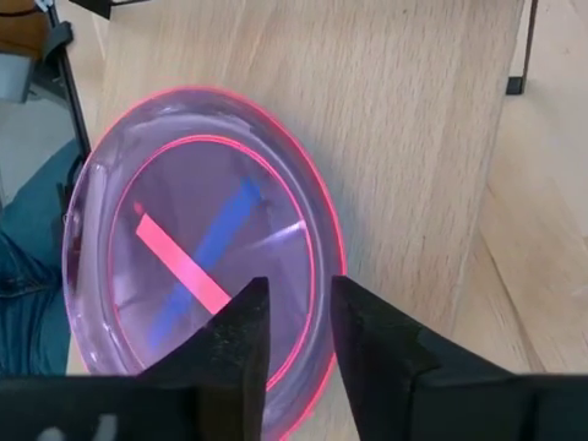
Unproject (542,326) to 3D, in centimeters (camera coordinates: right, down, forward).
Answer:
(14.7, 6.3, 24.5)

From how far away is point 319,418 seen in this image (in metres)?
0.15

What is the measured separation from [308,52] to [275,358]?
11.5 centimetres

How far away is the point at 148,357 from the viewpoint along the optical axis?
0.16 meters

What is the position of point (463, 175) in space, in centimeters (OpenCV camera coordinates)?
(5.4, -1.4, 13.0)

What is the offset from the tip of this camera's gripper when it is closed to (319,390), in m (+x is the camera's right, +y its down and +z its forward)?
(0.005, 0.036, 0.020)

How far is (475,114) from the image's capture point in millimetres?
129

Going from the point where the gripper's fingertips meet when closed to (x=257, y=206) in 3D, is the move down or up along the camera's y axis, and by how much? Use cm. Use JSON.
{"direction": "up", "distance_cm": 2.4}

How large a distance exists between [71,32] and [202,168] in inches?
16.66

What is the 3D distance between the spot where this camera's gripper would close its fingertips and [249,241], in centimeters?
4.3

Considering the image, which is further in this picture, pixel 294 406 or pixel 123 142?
pixel 123 142

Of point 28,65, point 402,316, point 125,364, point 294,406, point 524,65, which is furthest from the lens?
point 28,65

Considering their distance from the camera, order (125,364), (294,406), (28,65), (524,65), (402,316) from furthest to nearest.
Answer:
(28,65), (524,65), (125,364), (294,406), (402,316)

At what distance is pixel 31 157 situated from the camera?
186.6cm

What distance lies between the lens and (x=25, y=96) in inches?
30.39

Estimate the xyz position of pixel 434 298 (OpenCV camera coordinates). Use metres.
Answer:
(0.046, 0.026, 0.134)

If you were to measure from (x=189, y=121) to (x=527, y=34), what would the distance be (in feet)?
0.72

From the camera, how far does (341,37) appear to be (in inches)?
5.85

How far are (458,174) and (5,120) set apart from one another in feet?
8.20

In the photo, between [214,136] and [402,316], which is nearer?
[402,316]

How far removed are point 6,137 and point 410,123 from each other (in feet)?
8.03

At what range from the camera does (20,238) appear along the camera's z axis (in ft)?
2.12

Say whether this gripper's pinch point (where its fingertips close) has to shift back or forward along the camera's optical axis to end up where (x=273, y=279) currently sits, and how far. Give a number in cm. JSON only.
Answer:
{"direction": "forward", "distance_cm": 3.0}

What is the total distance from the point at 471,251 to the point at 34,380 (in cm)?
12.6

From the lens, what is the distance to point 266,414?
5.34 inches

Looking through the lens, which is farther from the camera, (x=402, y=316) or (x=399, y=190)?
(x=399, y=190)

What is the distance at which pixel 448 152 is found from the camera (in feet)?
0.43
